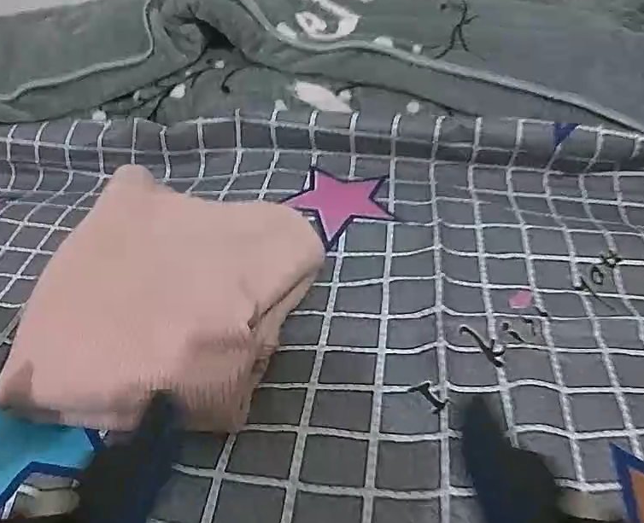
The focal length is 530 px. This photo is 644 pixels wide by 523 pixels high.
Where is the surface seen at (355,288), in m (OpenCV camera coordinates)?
(0.027, 0.022, 0.422)

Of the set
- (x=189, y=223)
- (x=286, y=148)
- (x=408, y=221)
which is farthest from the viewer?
(x=286, y=148)

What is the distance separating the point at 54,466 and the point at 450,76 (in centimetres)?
50.9

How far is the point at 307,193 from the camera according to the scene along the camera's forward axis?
51.8 cm

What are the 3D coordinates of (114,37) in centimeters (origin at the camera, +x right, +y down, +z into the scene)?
(-26.8, -28.9, 60.0)

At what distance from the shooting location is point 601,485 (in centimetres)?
24.9

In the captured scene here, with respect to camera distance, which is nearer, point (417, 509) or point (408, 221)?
point (417, 509)

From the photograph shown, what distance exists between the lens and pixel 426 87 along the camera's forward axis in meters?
0.534

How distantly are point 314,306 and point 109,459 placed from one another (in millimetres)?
322

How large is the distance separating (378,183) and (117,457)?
0.475 metres

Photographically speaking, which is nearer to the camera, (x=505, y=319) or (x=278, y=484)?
(x=278, y=484)

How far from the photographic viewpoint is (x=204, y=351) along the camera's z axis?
0.963 ft

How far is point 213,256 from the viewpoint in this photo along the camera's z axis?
1.281 ft

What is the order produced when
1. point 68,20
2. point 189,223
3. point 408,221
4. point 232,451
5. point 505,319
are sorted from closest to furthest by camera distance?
point 232,451, point 505,319, point 189,223, point 408,221, point 68,20

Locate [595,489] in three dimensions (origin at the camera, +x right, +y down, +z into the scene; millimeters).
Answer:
(154, 128, 248)

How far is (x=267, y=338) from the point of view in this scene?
1.163 feet

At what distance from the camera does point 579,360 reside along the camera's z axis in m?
0.336

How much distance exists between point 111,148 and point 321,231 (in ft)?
0.905

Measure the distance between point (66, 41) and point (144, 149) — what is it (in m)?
0.235

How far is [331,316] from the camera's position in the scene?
39.7 cm

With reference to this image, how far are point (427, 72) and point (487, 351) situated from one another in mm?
323

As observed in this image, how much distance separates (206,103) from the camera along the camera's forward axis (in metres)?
0.559

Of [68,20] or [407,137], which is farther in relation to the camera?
[68,20]
